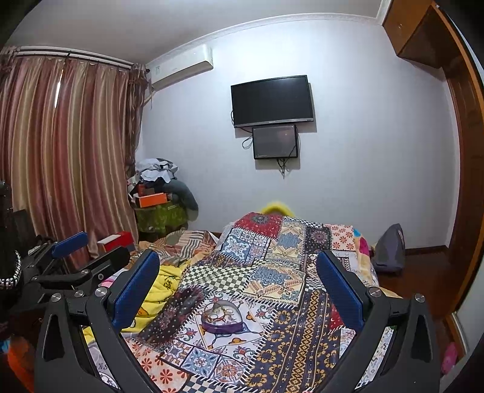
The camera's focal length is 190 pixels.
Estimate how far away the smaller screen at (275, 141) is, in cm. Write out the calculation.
True span ≈ 38.5 cm
Edges: (252, 143), (297, 141)
Span in pixels = sqrt((297 - 252)^2 + (143 - 141)^2) = 45 px
Depth = focal length * true span / span in pixels = 190 * 38.5 / 45 = 162.6 cm
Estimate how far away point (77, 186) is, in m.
1.318
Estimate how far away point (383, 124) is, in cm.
114.6
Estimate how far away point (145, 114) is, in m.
2.090
